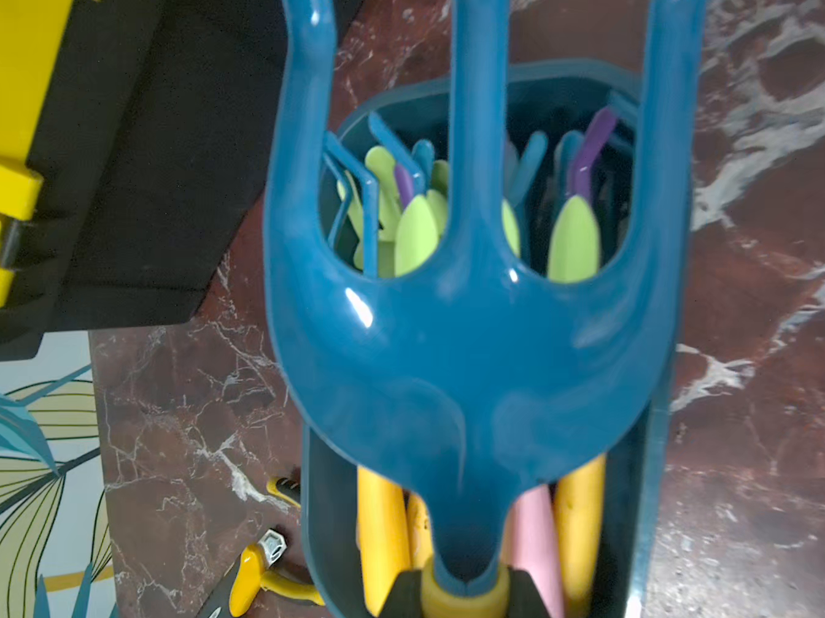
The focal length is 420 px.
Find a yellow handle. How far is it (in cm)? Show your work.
Location: (382, 497)
Edges: (359, 542), (407, 537)
Span in the image = sqrt((407 - 359)^2 + (542 - 537)^2) = 48 px
Physical span: about 2.4 cm
Distance = focal length * physical span / span in the image = 420 * 2.4 / 48 = 21.0 cm
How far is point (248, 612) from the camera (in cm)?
35.2
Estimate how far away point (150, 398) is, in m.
0.391
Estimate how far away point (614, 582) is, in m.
0.197
